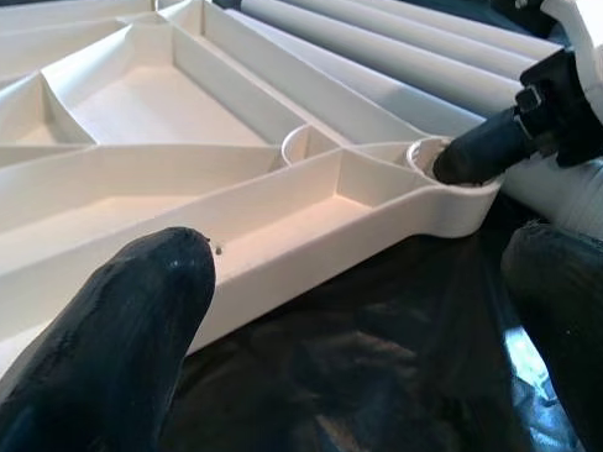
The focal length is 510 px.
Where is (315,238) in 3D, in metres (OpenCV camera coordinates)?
(0.006, 0.006, 0.217)

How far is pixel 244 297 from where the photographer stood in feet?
0.686

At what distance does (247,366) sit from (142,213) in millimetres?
94

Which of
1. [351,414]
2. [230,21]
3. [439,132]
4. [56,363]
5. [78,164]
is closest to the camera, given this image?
[56,363]

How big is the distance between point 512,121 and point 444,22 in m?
0.215

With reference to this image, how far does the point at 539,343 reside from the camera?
0.285ft

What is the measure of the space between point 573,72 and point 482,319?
12.1cm

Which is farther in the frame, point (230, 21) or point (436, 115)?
point (230, 21)

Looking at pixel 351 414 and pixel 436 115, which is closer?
pixel 351 414

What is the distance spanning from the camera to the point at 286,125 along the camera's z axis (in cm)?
30.3

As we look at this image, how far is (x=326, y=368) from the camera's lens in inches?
7.97

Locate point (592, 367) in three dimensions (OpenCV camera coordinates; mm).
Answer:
(43, 21, 72)

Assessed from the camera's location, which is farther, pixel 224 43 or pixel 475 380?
pixel 224 43

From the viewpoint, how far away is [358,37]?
15.93 inches

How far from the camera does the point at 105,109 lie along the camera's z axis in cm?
33.3

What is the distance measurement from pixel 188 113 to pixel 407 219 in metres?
0.173

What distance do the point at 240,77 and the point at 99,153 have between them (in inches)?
4.99

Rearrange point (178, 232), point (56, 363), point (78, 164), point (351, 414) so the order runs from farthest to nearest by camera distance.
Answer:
point (78, 164) > point (351, 414) > point (178, 232) > point (56, 363)

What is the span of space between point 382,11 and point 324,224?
0.283m

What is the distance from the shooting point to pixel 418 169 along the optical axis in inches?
10.13

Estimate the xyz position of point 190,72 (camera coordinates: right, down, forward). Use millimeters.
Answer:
(-84, -117, 377)

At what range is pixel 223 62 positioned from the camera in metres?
0.347

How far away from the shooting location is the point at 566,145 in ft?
0.784
